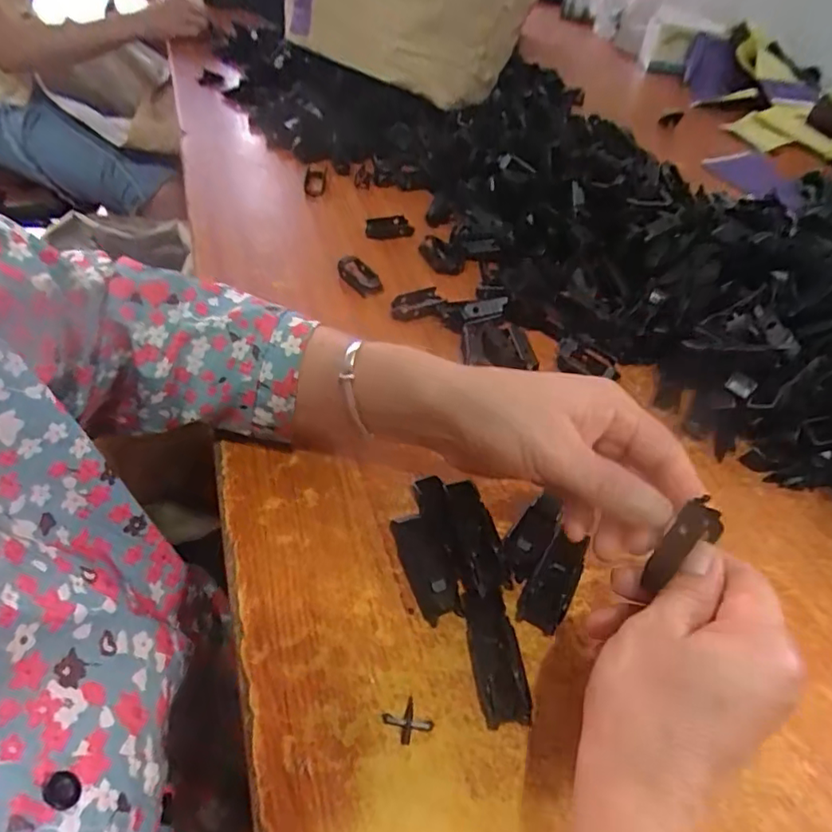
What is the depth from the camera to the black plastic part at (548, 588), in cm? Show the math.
Edges: (584, 539), (542, 633)
Actual size across the line of sight ~ 5.9 cm
Size in pixels = sqrt((584 - 542)**2 + (633 - 539)**2) = 103 px
Focal length ~ 560 px
Distance from the camera = focal length * actual size / size in pixels = 560 * 5.9 / 103 = 32.1 cm
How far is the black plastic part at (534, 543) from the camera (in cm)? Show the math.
Edges: (556, 499), (507, 571)
Actual size across the line of sight ~ 5.2 cm
Size in pixels = sqrt((556 - 507)**2 + (571 - 499)**2) = 87 px
Distance from the camera = focal length * actual size / size in pixels = 560 * 5.2 / 87 = 33.5 cm
